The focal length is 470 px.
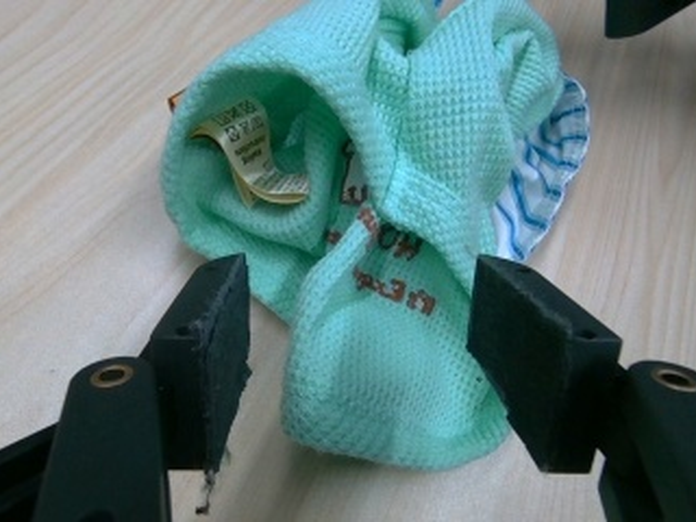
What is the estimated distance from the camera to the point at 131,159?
174 mm

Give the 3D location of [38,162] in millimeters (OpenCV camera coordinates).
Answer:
(-113, -36, 165)

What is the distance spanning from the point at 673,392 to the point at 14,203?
0.186 meters

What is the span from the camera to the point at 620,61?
272 mm

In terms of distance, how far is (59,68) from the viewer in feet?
0.617

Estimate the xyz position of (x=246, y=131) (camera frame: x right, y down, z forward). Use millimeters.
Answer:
(-31, -39, 141)

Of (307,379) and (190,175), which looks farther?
(190,175)

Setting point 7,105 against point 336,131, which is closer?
point 336,131

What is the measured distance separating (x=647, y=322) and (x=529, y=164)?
77mm

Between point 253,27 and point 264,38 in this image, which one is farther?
point 253,27

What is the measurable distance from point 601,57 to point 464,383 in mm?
223

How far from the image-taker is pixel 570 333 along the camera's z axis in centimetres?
6.6

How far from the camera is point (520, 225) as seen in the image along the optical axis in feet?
0.622

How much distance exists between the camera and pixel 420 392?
5.43 inches

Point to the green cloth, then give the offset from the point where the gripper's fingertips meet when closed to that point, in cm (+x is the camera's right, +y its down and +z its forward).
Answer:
[381,218], offset (0.7, -2.0, 2.6)

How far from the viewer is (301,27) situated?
0.125m

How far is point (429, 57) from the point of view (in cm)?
14.0

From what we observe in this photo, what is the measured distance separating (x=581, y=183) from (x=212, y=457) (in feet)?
0.672
